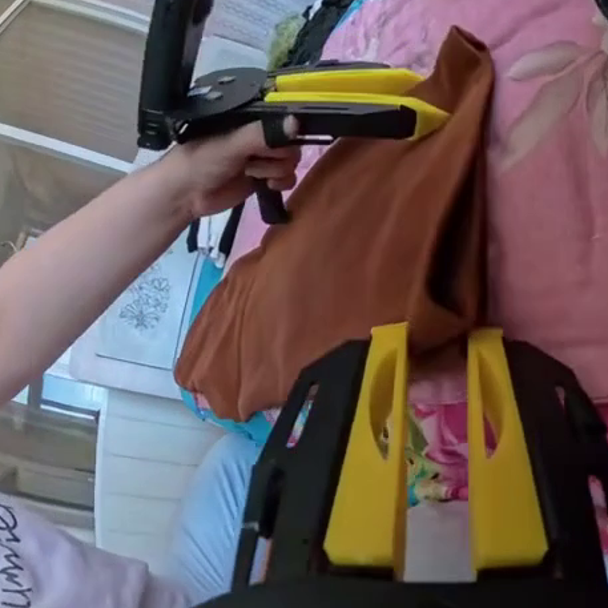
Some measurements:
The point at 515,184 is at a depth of 0.141m.
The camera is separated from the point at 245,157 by 0.246m.
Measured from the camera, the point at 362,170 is 0.275m away.
